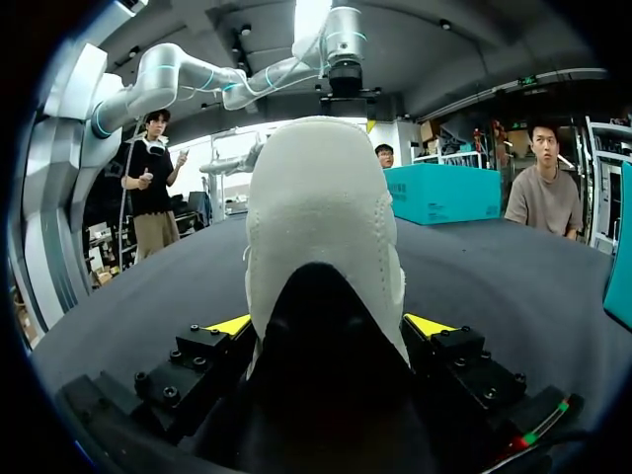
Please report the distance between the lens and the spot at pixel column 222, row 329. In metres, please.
0.08m.
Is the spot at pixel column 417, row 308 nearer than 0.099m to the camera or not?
No.
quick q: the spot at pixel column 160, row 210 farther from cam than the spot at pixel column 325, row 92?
No.
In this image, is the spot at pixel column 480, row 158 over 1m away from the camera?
Yes.
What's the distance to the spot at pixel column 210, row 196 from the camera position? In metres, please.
1.91m.
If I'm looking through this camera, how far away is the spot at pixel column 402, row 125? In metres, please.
4.59m.
